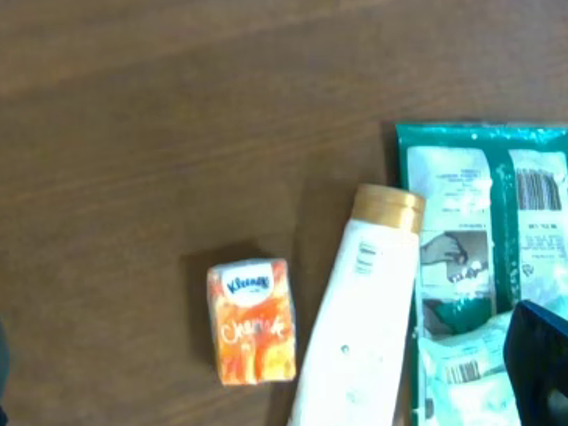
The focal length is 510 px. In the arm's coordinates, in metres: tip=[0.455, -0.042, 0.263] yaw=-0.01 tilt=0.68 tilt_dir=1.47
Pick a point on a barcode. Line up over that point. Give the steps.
Barcode: pixel (536, 184)
Where the gripper would land: (229, 287)
Offset right in the image ≈ 0.228 m
Offset up in the image ≈ 0.076 m
Image right, in the arm's axes = (cos(yaw), sin(yaw)) = (cos(-0.01), sin(-0.01)) = (1.000, -0.010)
Image up, in the arm's axes = (-sin(yaw), cos(yaw)) = (0.010, 1.000)
Move = offset right × image right + offset up × image up = 0.228 × (1.000, -0.010) + 0.076 × (0.010, 1.000) = (0.229, 0.074) m
Target = tip + move = (0.455, -0.042) + (0.229, 0.074) = (0.684, 0.032) m
Length of the move = √(0.229² + 0.074²) = 0.241 m
Lined up before the move (within 0.02 m)? 0.241 ≥ 0.02, so no
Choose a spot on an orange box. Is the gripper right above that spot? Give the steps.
Orange box: pixel (252, 321)
Where the gripper would land: (229, 287)
Offset right in the image ≈ 0.016 m
Offset up in the image ≈ -0.022 m
Image right, in the arm's axes = (cos(yaw), sin(yaw)) = (cos(-0.01), sin(-0.01)) = (1.000, -0.010)
Image up, in the arm's axes = (-sin(yaw), cos(yaw)) = (0.010, 1.000)
Move = offset right × image right + offset up × image up = 0.016 × (1.000, -0.010) + (-0.022) × (0.010, 1.000) = (0.016, -0.022) m
Target = tip + move = (0.455, -0.042) + (0.016, -0.022) = (0.471, -0.064) m
Length of the move = √(0.016² + (-0.022)²) = 0.027 m
Lined up (within 0.02 m)? 0.027 ≥ 0.02, so no
